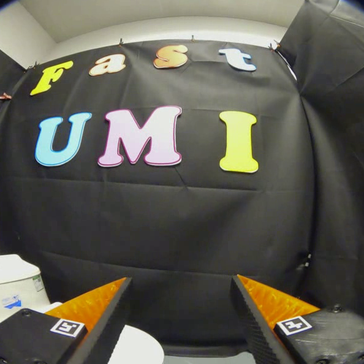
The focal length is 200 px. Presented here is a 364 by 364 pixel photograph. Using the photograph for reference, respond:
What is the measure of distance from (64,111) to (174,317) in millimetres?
1079

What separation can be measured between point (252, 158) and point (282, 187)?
152 millimetres

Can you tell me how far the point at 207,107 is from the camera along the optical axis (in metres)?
0.67

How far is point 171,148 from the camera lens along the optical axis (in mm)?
650

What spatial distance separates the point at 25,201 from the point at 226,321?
101.3 centimetres

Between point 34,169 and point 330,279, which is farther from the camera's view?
point 34,169

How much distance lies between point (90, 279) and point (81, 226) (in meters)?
0.24

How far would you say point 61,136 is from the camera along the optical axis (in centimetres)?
69.5

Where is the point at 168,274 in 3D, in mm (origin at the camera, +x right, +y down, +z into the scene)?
(-47, 354, 590)

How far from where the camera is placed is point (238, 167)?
2.066ft

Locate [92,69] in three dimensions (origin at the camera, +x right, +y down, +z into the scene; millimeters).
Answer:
(-450, -658, 752)

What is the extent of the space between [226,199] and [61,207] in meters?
0.61

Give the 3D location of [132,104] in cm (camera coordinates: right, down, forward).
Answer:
(-19.1, -34.9, 69.5)

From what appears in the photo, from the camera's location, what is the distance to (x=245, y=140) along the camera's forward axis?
64.1 centimetres

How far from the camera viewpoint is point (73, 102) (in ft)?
2.37

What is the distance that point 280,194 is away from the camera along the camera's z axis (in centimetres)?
60.8

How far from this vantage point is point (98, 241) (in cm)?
62.2

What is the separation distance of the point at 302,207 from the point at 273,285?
1.119 feet

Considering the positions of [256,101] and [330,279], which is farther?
[256,101]

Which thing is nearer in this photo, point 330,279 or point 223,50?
point 330,279

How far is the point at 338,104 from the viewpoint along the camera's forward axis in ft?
1.44
